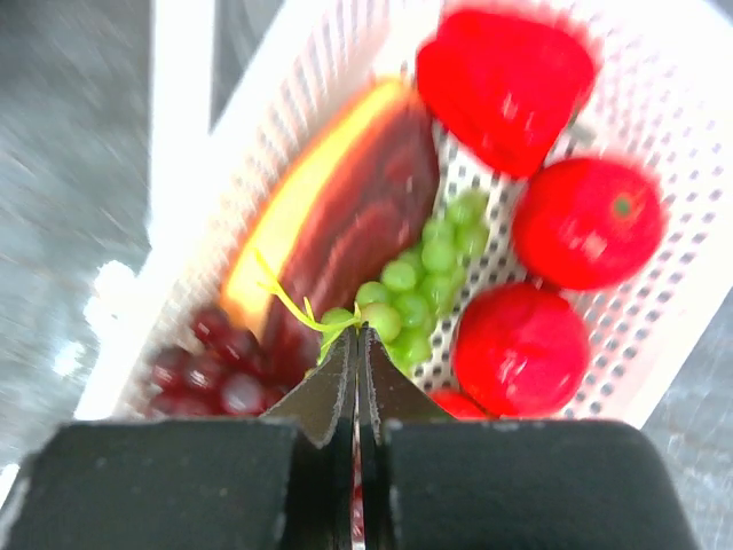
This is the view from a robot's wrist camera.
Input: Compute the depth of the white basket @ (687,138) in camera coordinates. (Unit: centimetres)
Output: 23.8 cm.
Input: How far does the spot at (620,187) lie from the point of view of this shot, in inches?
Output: 8.9 in.
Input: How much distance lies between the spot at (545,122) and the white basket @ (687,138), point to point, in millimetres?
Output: 89 mm.
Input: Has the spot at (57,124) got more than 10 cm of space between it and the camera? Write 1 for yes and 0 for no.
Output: 1
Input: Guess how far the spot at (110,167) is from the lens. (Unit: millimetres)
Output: 268 mm.
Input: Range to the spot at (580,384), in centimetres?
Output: 24.1 cm.
